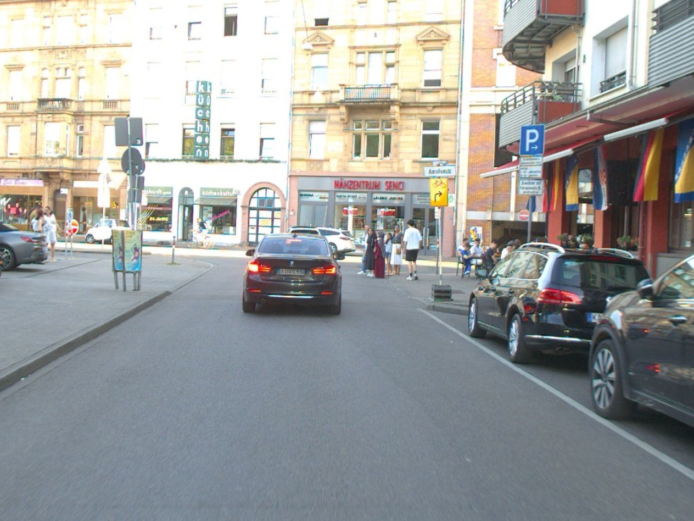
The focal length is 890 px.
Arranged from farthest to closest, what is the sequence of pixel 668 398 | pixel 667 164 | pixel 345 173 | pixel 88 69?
pixel 88 69 → pixel 345 173 → pixel 667 164 → pixel 668 398

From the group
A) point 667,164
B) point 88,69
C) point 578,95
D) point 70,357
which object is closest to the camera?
point 70,357

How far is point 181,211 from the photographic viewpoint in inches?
2299

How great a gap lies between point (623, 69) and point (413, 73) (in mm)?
31999

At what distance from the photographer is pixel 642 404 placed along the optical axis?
7.97 metres

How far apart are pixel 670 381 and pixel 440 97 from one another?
46186mm

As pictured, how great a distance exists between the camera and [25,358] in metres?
9.49

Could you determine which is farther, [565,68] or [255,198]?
[255,198]

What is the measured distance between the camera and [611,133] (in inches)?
736

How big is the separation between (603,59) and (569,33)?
2191mm

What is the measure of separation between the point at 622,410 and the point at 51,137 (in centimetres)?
5886

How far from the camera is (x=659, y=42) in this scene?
15253mm

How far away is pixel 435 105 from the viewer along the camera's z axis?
52.0 metres

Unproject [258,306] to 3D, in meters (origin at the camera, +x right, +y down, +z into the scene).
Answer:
(-1.63, 0.80, 16.19)

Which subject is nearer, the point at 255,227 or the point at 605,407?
the point at 605,407

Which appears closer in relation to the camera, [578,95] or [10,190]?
[578,95]

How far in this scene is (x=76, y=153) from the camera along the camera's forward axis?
6089 cm

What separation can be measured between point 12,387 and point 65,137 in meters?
54.7

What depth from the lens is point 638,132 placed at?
17.9 meters

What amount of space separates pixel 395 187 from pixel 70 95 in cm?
2442

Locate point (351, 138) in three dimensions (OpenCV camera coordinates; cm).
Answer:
(24, -707, 5398)

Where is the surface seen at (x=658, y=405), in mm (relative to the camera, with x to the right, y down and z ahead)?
(2547, 1126, 7363)

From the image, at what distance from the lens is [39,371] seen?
941cm
